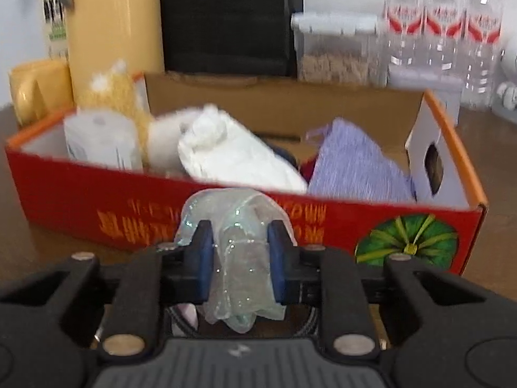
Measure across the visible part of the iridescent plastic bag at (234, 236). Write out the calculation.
Real size ~ 5.2 cm
Edges: (218, 189), (262, 316)
Size in pixels = sqrt((262 - 218)**2 + (316 - 189)**2) = 134 px
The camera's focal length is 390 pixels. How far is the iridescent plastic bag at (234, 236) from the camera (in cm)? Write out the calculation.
Distance = focal length * real size / size in pixels = 390 * 5.2 / 134 = 15.1 cm
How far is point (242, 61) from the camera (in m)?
0.57
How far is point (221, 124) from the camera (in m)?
0.32
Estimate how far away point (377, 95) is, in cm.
39.1
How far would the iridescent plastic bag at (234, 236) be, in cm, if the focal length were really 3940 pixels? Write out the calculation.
Distance = focal length * real size / size in pixels = 3940 * 5.2 / 134 = 152.9 cm
